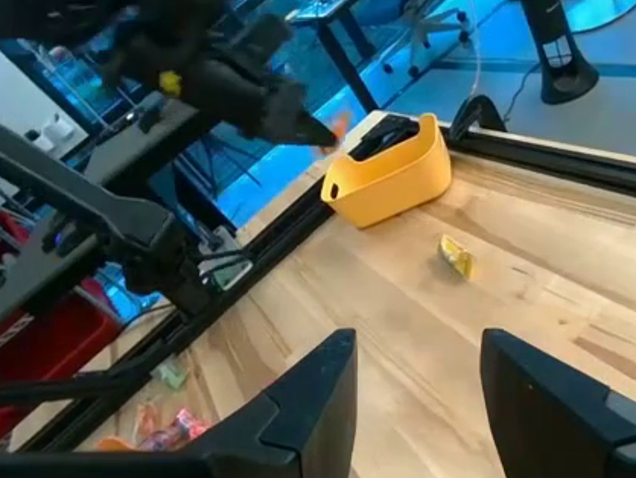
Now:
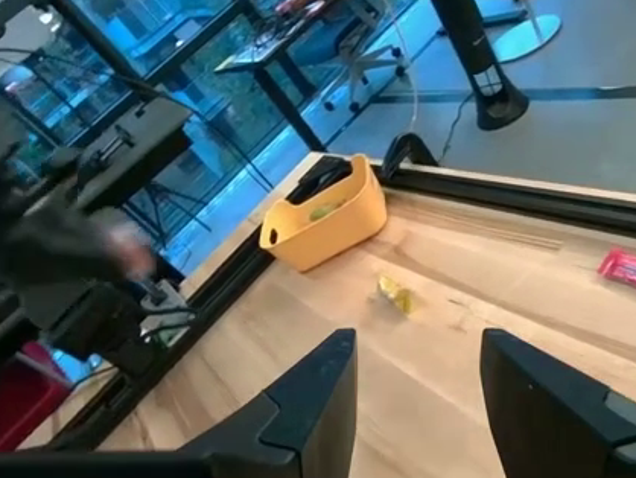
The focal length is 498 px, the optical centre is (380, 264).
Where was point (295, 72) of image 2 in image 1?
[357, 31]
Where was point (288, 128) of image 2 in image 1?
[345, 88]
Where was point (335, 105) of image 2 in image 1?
[394, 68]
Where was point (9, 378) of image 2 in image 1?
[68, 309]
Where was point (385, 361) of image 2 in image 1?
[442, 323]
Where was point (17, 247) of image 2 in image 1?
moved
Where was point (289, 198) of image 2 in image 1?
[352, 154]
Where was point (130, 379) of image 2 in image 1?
[186, 318]
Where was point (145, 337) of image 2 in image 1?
[203, 278]
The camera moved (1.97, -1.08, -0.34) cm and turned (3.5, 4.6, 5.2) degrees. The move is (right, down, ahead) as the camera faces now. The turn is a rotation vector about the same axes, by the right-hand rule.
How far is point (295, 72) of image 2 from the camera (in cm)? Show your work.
Same point in image 1: (357, 31)
Lens distortion: small
Without the rotation = (357, 31) rotated by (-3.5, -4.6, -5.2) degrees = (298, 70)
Disparity in x = 298 − 295 = 3 px, too small to triangulate
Depth ≈ 348.8 cm
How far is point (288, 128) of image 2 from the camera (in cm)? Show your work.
Same point in image 1: (345, 88)
Lens distortion: small
Without the rotation = (345, 88) rotated by (-3.5, -4.6, -5.2) degrees = (291, 126)
Disparity in x = 291 − 288 = 3 px, too small to triangulate
Depth ≈ 360.0 cm
